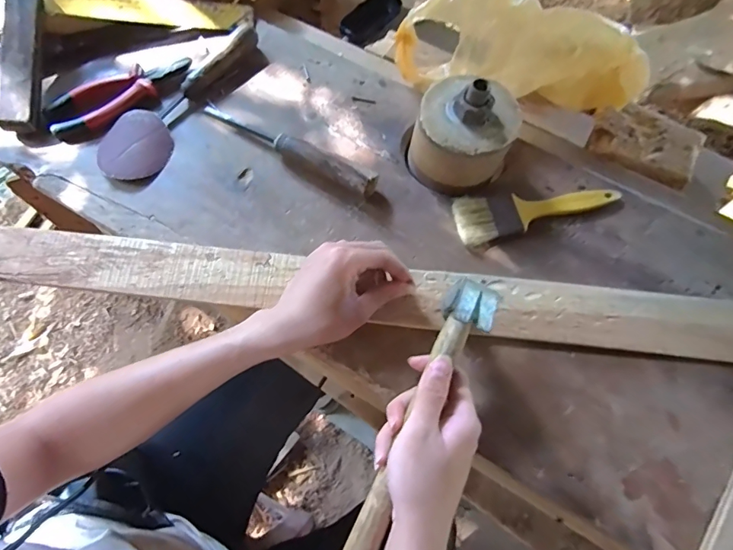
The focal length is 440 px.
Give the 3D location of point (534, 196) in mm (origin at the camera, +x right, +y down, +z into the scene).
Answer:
(185, -87, 512)

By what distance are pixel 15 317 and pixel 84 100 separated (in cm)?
109.0

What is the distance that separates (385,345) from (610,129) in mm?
420

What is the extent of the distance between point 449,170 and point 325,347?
0.728 feet

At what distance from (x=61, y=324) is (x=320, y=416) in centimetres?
80.3

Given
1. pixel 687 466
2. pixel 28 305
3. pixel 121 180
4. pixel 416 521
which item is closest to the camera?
pixel 416 521

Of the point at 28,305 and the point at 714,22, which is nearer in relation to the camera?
the point at 28,305

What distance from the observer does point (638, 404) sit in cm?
43.1

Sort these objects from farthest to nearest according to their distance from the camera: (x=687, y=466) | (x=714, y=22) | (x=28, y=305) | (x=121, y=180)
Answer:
(x=714, y=22), (x=28, y=305), (x=121, y=180), (x=687, y=466)

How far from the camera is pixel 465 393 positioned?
371mm

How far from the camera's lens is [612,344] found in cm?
44.6

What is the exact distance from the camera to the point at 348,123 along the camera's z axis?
53.3 cm

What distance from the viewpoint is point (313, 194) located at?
19.39 inches

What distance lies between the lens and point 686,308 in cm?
47.1

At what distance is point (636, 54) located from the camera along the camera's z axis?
0.490 meters

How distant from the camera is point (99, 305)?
1.203 metres

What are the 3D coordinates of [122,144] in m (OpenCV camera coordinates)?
(-0.291, -0.156, 0.492)

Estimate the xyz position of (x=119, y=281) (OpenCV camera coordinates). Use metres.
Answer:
(-0.260, 0.007, 0.432)

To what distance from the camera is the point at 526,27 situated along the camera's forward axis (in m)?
0.493

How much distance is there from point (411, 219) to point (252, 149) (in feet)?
0.679

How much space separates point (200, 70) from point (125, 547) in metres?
0.520
